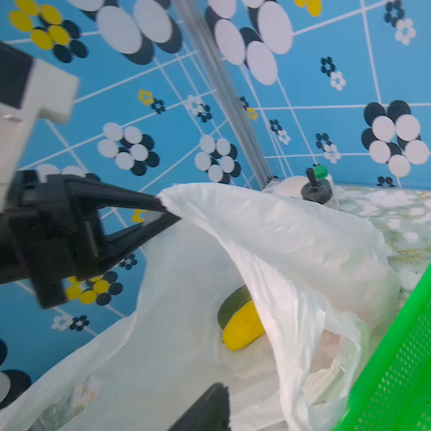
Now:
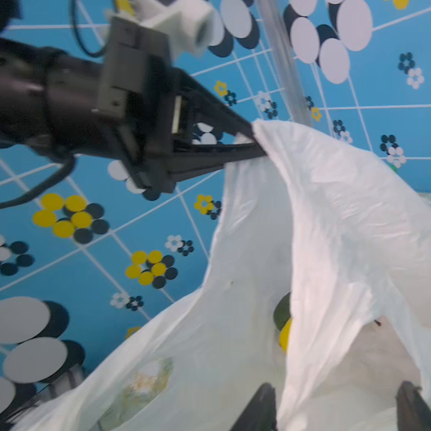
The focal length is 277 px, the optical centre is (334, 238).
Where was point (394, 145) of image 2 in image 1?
[328, 142]
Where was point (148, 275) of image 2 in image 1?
[90, 293]
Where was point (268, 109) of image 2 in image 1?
[201, 112]
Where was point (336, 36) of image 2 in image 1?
[260, 39]
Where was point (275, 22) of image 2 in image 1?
[197, 23]
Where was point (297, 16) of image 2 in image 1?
[218, 18]
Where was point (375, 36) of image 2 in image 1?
[296, 40]
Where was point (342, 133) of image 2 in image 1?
[280, 132]
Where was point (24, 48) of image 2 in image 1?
moved
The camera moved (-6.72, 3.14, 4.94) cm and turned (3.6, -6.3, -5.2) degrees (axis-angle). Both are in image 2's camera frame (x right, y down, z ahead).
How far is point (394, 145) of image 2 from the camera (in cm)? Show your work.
In image 1: (328, 142)
Lens distortion: small, but non-square pixels can throw off triangulation
Depth by eye ≈ 70.0 cm
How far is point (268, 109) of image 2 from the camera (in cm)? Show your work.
In image 1: (201, 112)
Lens distortion: small, but non-square pixels can throw off triangulation
Depth by eye ≈ 75.2 cm
